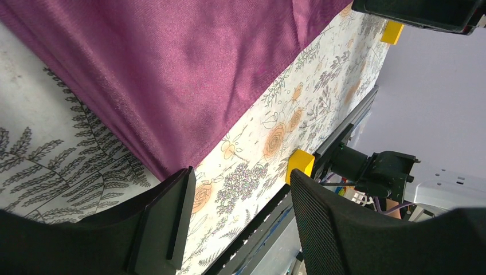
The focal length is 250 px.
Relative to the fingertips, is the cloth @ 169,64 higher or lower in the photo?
higher
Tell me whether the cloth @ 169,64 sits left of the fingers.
yes
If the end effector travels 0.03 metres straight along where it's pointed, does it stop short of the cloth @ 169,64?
no
